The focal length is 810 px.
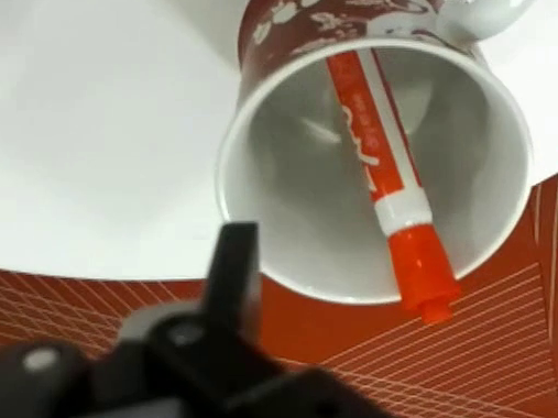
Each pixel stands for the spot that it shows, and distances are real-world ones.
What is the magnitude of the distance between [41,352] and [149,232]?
259 mm

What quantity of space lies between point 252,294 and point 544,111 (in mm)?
231

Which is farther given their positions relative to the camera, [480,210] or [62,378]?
[480,210]

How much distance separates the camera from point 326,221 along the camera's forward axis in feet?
0.950

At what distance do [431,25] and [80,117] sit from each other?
162mm

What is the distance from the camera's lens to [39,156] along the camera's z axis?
1.128ft

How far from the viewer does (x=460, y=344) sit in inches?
32.83

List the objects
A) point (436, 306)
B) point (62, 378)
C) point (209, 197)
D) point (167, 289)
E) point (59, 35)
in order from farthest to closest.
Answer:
point (167, 289) → point (209, 197) → point (59, 35) → point (436, 306) → point (62, 378)

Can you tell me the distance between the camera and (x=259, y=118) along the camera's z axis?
11.08 inches

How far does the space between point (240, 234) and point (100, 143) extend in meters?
0.203

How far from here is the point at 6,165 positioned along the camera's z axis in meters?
0.346

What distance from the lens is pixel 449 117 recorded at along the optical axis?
0.298 m

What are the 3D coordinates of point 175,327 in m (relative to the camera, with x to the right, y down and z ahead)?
(-0.015, 0.017, 0.118)

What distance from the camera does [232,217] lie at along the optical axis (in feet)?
0.818

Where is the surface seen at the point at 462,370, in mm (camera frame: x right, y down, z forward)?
(195, 170, 857)

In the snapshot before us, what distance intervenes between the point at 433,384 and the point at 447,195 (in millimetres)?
634

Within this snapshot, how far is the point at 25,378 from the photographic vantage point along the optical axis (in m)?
0.106

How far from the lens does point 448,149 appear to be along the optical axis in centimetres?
29.2

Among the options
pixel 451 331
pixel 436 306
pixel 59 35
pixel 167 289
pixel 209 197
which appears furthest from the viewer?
pixel 451 331

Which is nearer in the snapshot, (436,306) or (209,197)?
(436,306)

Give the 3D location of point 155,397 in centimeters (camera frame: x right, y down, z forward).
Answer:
(-1.7, 2.6, 11.5)

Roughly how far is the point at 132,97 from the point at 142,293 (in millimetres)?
450
